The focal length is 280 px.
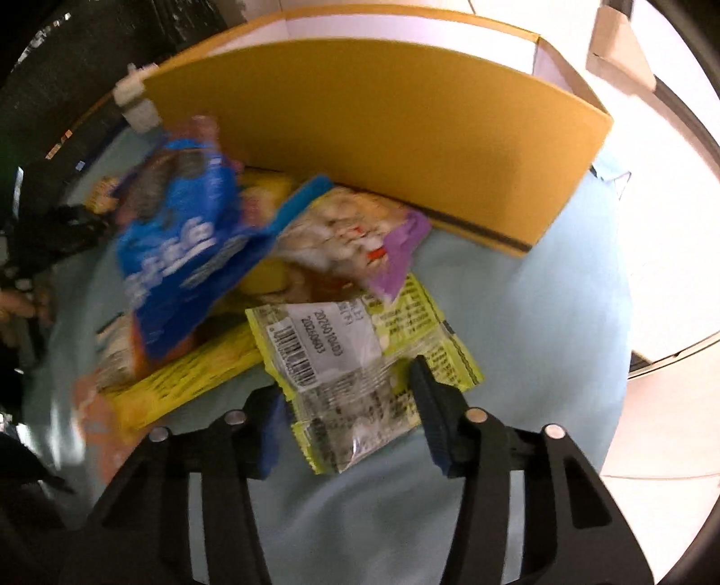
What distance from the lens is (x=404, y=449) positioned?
13.0 cm

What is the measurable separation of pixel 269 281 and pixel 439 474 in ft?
0.456

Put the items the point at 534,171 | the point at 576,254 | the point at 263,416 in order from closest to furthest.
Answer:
the point at 263,416 < the point at 534,171 < the point at 576,254

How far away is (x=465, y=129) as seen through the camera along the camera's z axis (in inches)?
4.30

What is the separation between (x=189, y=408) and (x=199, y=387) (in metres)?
0.047

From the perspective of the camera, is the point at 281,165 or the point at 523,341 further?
the point at 281,165

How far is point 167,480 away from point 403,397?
98mm

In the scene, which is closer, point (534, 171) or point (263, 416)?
point (263, 416)

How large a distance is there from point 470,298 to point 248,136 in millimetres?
196

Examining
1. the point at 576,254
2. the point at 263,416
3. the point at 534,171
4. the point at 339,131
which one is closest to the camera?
the point at 263,416

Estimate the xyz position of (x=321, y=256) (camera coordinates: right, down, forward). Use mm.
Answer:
(-17, -18, 132)

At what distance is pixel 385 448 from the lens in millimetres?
131

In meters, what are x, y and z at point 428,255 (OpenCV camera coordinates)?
(0.046, -0.025, 0.173)

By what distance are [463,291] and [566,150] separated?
0.104 m

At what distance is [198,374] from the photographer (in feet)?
0.393

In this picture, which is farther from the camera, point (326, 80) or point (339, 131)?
point (339, 131)

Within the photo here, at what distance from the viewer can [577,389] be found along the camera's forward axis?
4.99 inches

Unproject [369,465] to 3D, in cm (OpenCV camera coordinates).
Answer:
(0.7, 9.1, 12.8)

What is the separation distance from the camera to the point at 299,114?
5.51 inches

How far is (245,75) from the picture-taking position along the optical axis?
0.388 ft

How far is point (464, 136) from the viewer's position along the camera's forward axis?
113 millimetres

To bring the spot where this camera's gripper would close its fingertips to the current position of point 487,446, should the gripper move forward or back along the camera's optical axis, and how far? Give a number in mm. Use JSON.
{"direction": "back", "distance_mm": 67}

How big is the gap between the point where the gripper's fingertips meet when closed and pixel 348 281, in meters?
0.043

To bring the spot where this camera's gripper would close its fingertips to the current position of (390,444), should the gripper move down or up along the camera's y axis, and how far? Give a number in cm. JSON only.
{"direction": "down", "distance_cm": 4.3}

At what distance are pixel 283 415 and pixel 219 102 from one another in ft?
0.670

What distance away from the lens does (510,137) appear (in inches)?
3.92

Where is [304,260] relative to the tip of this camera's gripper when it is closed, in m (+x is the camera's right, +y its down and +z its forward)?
(-0.027, -0.053, 0.004)
